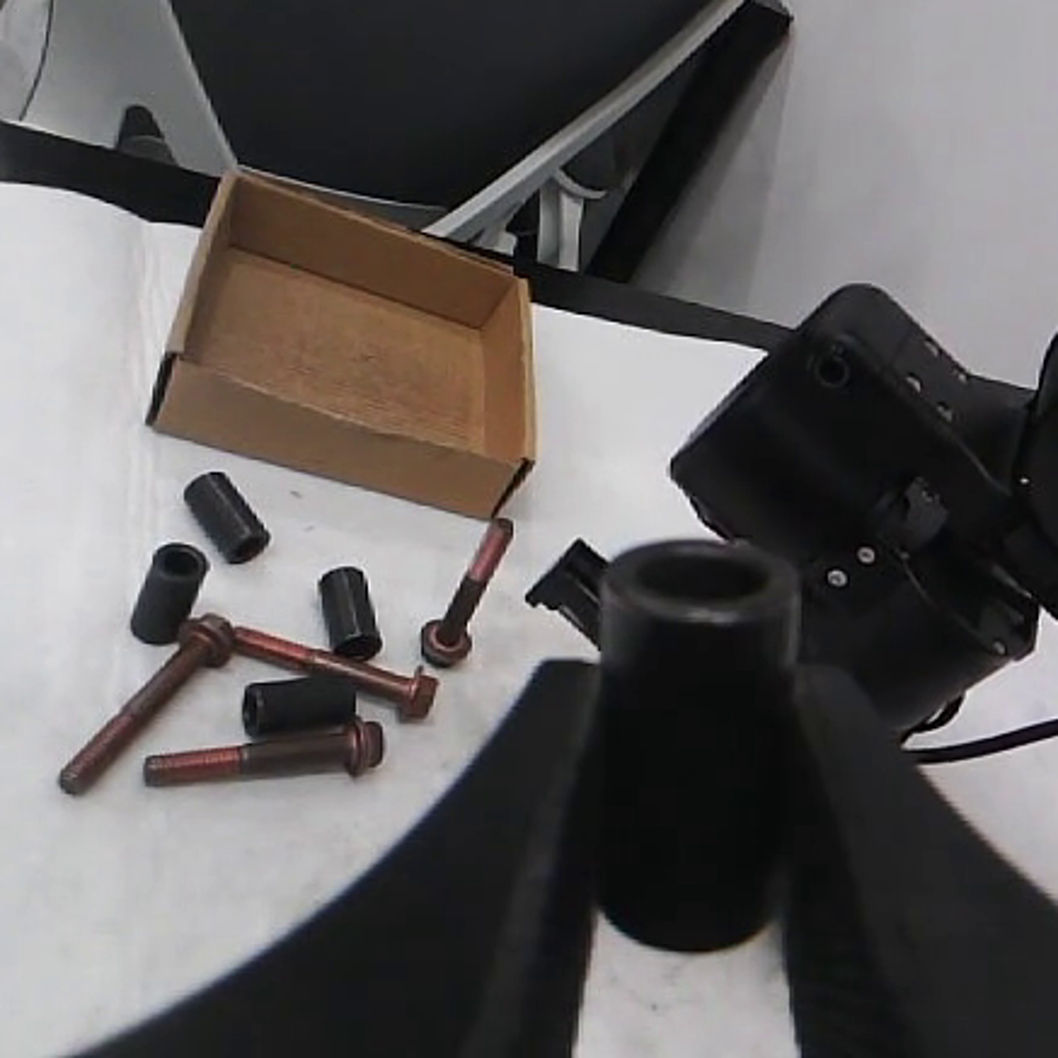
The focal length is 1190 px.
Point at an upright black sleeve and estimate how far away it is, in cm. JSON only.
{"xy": [696, 826], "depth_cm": 10.7}
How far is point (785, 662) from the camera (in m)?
0.108
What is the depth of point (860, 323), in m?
0.322
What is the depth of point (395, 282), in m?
0.617
